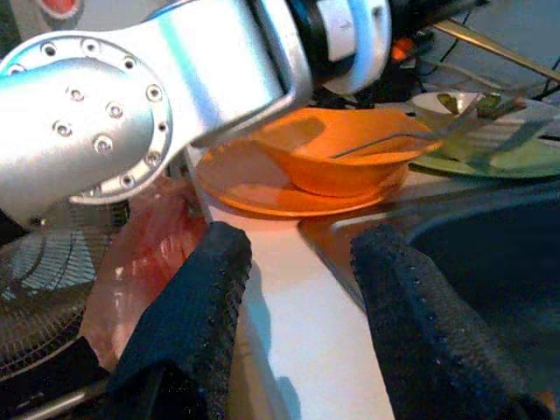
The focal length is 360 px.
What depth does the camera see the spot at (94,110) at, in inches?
Approximately 5.0 inches.

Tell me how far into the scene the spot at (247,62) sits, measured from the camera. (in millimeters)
Approximately 137 millimeters.

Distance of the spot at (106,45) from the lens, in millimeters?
Approximately 129 millimeters.

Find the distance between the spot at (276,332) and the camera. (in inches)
Approximately 8.0 inches.

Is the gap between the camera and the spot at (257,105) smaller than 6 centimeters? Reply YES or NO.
NO.

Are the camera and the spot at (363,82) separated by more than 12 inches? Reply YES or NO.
NO.

